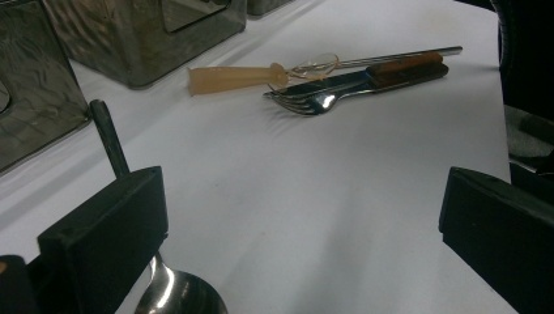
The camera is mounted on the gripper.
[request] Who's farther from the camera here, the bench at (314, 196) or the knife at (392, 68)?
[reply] knife
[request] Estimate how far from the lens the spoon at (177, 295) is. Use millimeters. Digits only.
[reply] 117
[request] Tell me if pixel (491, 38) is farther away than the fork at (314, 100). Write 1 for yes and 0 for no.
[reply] 1
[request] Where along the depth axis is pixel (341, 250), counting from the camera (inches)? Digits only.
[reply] 5.7
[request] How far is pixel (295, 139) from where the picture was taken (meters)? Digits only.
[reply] 0.196
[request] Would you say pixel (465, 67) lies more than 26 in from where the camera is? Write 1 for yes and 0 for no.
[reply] 0
